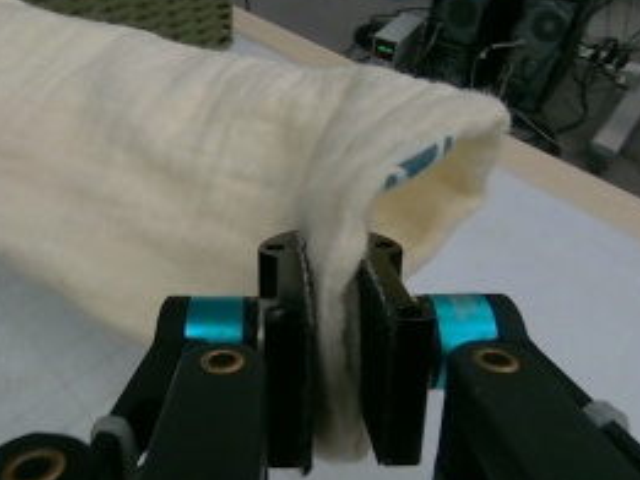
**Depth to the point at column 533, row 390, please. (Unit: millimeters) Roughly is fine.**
63

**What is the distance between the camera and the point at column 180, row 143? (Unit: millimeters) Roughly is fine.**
121

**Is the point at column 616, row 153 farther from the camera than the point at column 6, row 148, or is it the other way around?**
point at column 616, row 153

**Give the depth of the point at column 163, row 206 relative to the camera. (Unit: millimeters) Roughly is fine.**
121

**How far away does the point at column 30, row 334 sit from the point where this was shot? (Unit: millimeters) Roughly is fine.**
261

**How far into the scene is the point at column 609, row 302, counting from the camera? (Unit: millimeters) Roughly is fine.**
314

